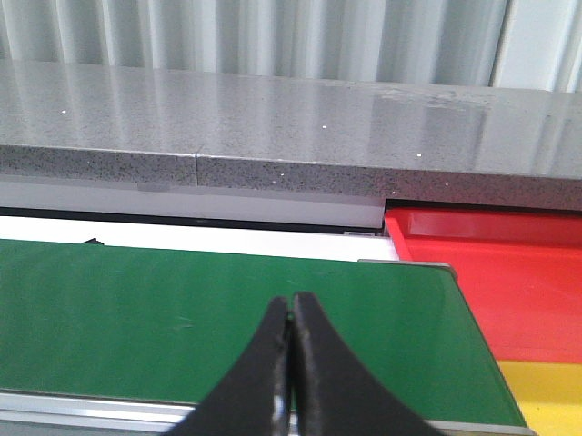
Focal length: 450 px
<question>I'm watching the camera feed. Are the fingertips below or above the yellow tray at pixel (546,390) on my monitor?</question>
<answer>Above</answer>
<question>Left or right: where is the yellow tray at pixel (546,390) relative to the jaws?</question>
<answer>Right</answer>
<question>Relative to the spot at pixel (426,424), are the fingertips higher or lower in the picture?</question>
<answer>Higher</answer>
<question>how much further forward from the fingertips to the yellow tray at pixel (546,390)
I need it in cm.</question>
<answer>16.3 cm</answer>
